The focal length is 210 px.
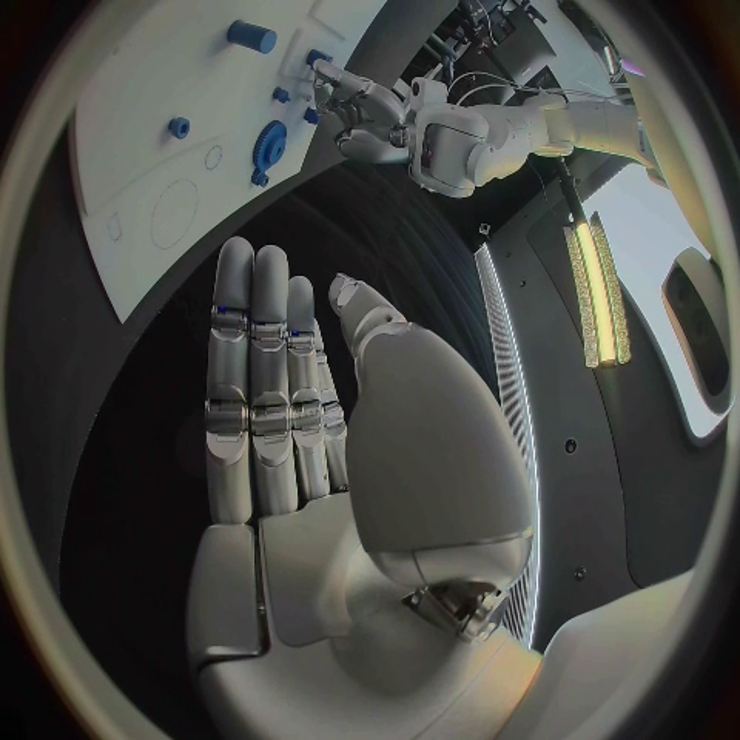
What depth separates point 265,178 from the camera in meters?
0.230

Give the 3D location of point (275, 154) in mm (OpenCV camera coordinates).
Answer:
(-121, -236, 211)

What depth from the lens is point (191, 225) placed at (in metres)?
0.167

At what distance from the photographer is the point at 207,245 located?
0.231 m

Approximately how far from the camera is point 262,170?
0.217m

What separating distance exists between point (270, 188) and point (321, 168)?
9.73 inches

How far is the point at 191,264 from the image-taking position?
21.5cm

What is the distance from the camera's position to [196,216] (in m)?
0.167

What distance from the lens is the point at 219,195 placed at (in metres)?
0.184

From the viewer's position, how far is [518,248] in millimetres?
2235

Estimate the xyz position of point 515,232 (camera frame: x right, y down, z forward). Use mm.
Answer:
(2262, -1651, 2351)

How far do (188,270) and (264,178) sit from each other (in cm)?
14.9

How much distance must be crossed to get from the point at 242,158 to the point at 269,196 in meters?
0.162

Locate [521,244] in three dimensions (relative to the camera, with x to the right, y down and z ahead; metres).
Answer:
(2.209, -1.411, 2.210)

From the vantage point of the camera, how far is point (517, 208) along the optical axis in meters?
2.349
